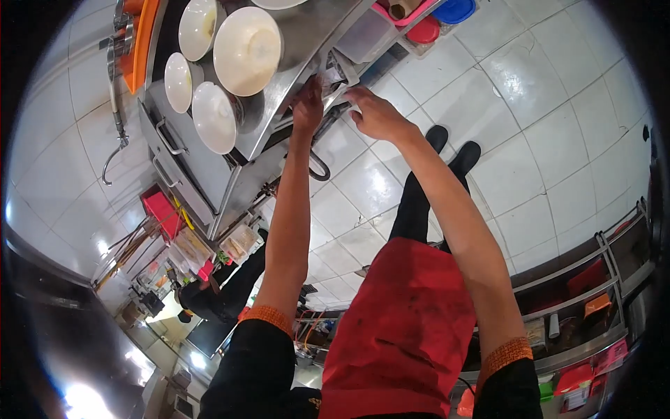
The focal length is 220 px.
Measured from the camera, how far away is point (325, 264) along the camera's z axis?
213.9 cm

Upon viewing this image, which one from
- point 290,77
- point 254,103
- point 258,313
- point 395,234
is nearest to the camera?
point 258,313

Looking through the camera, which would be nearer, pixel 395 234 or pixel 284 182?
pixel 284 182

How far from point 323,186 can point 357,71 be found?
3.487 feet

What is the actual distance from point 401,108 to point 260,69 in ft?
2.873

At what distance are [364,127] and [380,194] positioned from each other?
1076 millimetres

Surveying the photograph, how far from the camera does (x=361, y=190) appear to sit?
1.430 meters

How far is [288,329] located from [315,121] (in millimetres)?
385

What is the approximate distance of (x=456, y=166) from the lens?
878 mm

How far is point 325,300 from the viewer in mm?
2710

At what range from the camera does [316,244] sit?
6.551ft

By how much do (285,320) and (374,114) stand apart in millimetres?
349

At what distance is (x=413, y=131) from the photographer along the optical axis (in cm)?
30.2

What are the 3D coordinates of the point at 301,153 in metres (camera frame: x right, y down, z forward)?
(-0.068, -0.118, 0.405)

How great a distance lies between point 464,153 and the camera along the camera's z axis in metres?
0.885

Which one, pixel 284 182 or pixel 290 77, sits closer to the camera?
pixel 290 77

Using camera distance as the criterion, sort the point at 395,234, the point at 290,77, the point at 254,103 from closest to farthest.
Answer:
the point at 290,77, the point at 254,103, the point at 395,234

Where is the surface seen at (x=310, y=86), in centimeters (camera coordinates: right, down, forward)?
(-5.6, -27.2, 40.0)

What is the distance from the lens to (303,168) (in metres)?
0.404

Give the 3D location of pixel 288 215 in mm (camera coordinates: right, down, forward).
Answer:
(-83, 3, 371)

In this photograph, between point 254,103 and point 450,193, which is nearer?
point 450,193

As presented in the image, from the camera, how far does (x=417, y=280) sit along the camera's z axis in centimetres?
52.6

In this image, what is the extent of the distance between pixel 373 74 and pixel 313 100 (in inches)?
20.71
